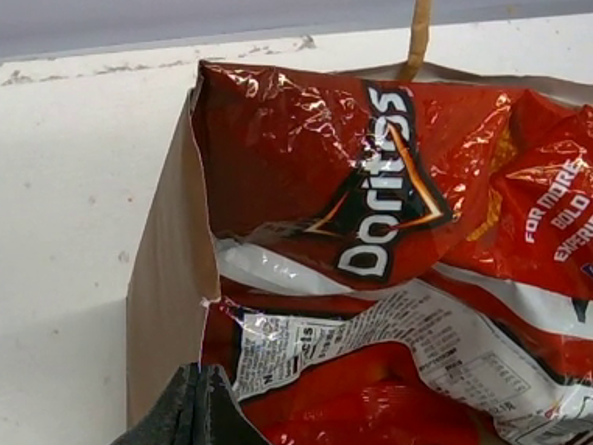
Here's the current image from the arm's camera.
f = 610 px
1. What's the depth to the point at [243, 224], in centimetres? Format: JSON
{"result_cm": 17.9}
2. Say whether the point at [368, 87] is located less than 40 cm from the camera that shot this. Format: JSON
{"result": true}
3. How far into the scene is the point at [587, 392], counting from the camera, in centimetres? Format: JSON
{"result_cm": 23.0}
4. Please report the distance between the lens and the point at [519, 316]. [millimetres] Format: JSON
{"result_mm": 223}
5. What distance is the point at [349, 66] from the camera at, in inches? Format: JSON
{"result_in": 20.5}
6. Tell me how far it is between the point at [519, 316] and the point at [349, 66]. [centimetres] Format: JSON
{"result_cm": 34.2}
